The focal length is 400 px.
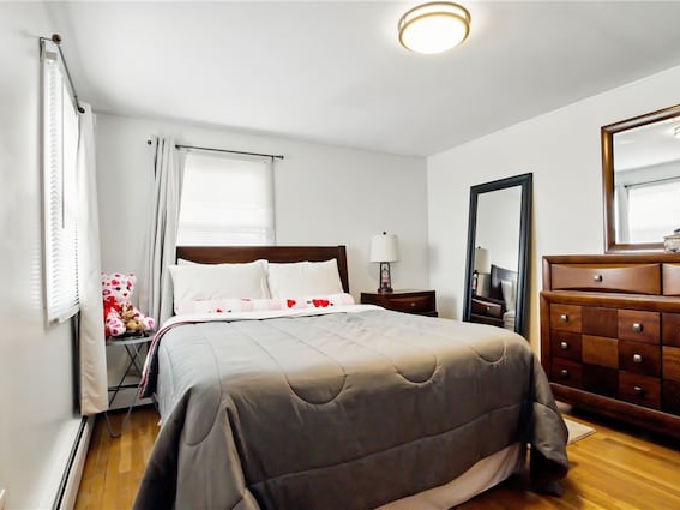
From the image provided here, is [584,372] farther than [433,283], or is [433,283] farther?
[433,283]

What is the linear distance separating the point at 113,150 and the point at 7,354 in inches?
101

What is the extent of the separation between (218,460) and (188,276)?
2191 millimetres

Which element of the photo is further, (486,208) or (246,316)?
(486,208)

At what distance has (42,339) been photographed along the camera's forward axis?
5.49ft

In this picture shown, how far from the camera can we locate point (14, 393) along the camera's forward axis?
1.24m

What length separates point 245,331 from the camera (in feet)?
7.11

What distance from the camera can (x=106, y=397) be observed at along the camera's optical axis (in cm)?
256

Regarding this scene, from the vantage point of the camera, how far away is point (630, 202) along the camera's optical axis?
9.10 feet

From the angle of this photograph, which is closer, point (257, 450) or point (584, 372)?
point (257, 450)

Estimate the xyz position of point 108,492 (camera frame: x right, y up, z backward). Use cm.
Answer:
(-110, -114, -195)

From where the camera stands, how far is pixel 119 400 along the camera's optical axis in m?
3.17

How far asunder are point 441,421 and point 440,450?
108mm

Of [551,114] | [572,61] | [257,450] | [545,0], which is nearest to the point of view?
[257,450]

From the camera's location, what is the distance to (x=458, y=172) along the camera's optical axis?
4.29 m

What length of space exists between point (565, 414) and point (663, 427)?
667mm

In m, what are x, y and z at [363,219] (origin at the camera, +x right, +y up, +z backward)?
(0.27, 0.39, -4.34)

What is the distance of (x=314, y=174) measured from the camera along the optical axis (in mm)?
4100

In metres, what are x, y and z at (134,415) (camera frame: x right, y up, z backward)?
(-1.54, -1.21, -3.07)

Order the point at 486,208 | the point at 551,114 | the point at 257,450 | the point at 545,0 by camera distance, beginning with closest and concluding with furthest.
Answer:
the point at 257,450 → the point at 545,0 → the point at 551,114 → the point at 486,208

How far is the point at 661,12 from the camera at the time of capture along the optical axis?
197 cm

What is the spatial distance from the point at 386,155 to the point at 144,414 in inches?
134

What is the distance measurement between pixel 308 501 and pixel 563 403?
2517 mm
